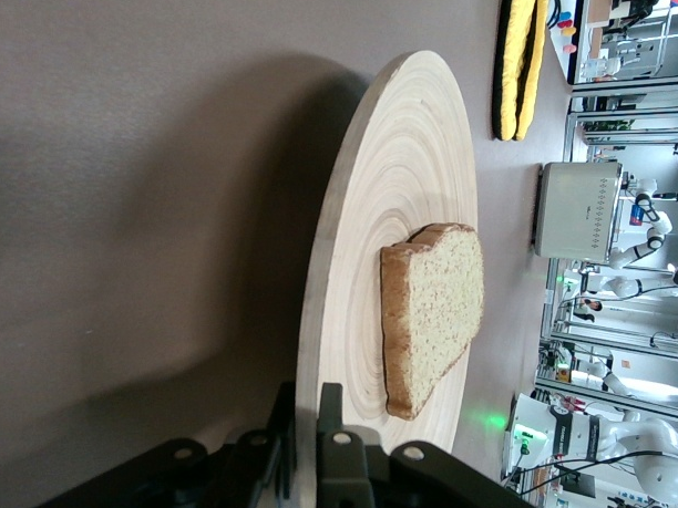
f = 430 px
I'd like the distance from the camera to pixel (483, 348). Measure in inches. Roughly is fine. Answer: 28 in
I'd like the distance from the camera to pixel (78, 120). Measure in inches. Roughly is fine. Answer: 5 in
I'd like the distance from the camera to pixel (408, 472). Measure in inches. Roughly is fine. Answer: 4 in
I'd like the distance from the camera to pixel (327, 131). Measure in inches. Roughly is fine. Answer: 9 in
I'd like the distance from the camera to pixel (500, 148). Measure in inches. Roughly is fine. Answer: 26 in
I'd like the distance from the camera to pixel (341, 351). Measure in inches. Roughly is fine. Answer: 8 in
